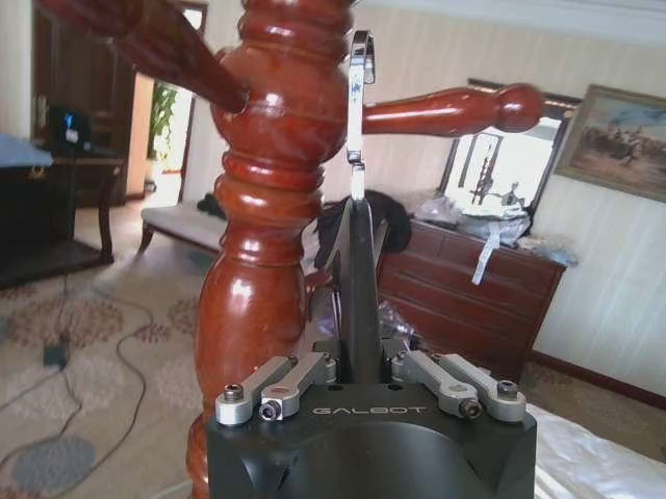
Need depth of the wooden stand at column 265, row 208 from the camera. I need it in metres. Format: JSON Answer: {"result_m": 0.25}
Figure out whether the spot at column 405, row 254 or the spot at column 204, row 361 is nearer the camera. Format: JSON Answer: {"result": "spot at column 204, row 361"}
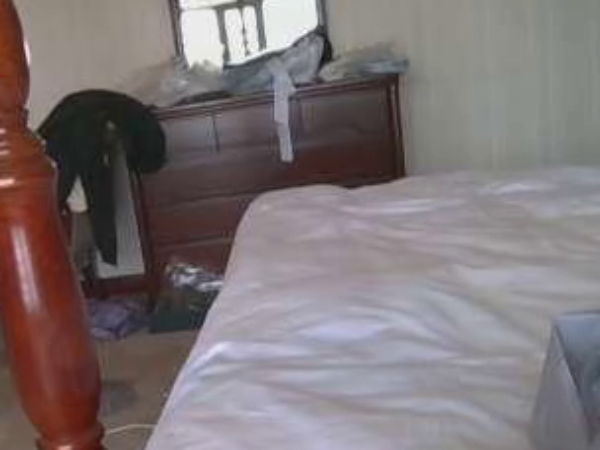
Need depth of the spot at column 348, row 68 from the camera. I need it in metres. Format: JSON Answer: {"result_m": 3.34}
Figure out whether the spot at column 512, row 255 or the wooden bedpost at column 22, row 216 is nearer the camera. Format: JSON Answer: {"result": "wooden bedpost at column 22, row 216"}
